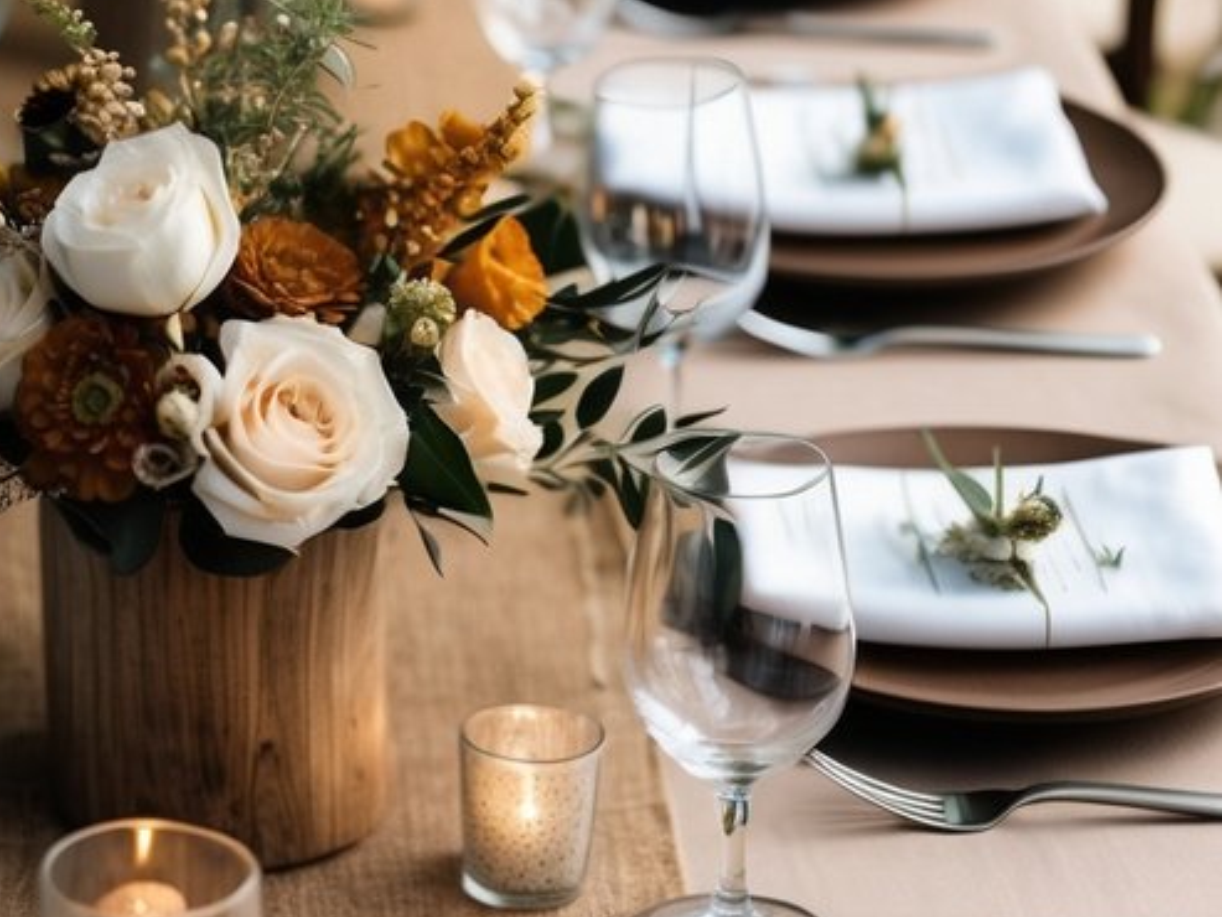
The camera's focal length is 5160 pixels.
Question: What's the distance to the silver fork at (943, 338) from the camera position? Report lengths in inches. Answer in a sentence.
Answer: The distance between the lens and the silver fork at (943, 338) is 86.3 in.

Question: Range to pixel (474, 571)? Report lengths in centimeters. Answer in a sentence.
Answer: Seen from the camera, pixel (474, 571) lies at a depth of 206.6 cm.

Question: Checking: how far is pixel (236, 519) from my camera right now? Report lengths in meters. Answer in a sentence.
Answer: In camera coordinates, pixel (236, 519) has a depth of 1.752 m.

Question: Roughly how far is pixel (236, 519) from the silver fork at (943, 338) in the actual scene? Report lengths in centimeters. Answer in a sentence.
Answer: The Euclidean distance from pixel (236, 519) to the silver fork at (943, 338) measures 53.7 cm.

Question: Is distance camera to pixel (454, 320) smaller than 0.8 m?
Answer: No

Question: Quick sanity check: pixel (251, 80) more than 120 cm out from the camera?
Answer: Yes

